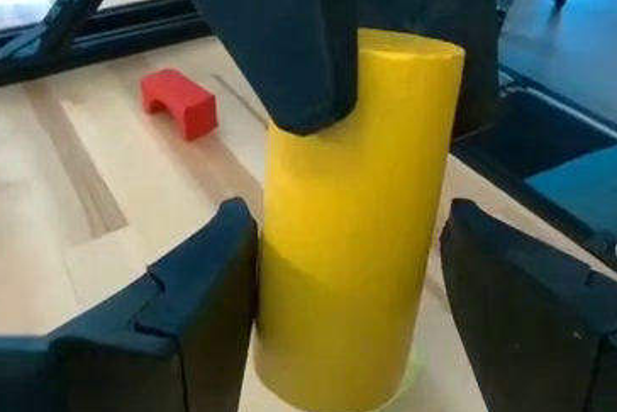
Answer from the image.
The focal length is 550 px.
In the image, does the red block near (173,95) appear to the left of the gripper? True or false?
true
Versus the red block near (173,95), is the yellow cylinder further right or further left in the image?
right
The yellow cylinder is the target. Does the red block near (173,95) need to go farther from the camera or closer to it to reach it? Answer with one word.
closer
In this photo, would you say the red block near (173,95) is down or up from the yellow cylinder?
up
